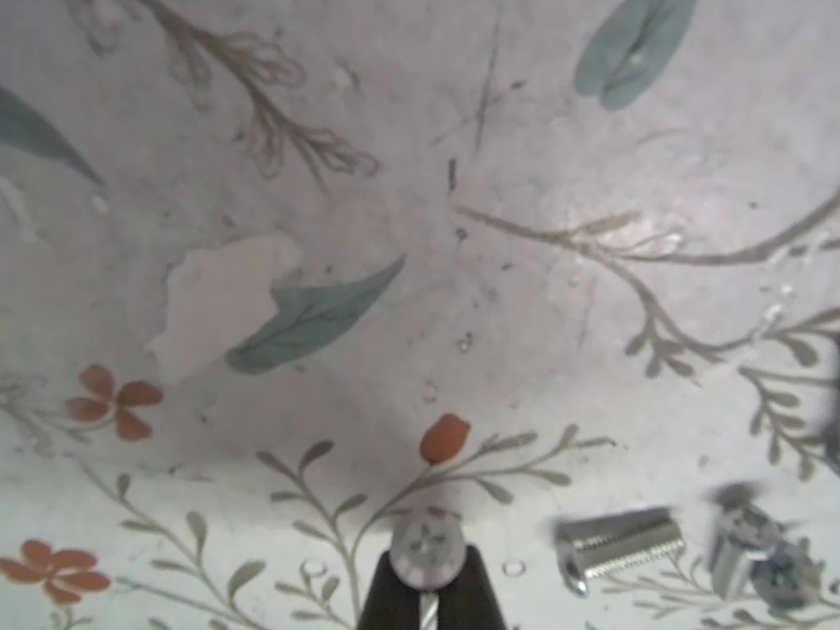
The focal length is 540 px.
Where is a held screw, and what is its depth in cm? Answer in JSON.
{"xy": [424, 548], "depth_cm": 9.6}
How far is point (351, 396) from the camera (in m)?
0.09
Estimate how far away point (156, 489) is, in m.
0.10
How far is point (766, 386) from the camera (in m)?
0.09
